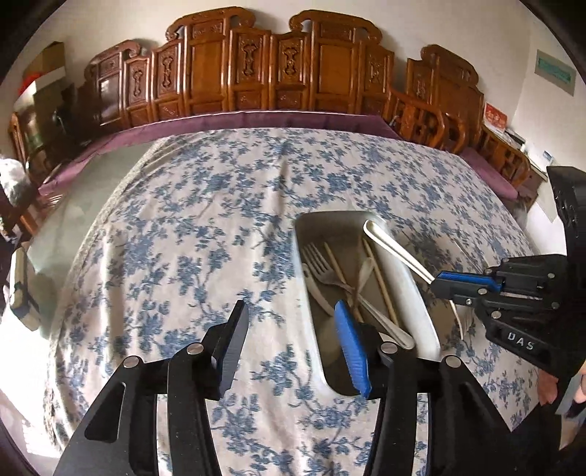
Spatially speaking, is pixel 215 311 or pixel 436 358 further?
pixel 215 311

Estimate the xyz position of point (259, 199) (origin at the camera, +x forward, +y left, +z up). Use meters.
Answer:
(0.370, 0.056, 0.084)

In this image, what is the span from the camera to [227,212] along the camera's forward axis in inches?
13.59

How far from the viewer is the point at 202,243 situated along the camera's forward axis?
30.4 centimetres

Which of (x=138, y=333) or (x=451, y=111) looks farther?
(x=451, y=111)

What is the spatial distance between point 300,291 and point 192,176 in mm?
344

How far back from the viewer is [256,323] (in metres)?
0.237

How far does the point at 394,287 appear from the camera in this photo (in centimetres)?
25.8

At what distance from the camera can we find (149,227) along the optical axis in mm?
316

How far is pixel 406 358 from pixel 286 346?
0.566 feet

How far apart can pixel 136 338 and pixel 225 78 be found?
1.269 m

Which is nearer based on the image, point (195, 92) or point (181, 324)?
point (181, 324)

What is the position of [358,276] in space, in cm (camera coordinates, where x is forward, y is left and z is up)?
(27.8, -8.3, -3.6)

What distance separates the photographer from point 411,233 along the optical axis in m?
0.341

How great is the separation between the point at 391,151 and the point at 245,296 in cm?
55.4

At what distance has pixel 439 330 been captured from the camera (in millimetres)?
235

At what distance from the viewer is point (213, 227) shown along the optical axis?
0.323 meters
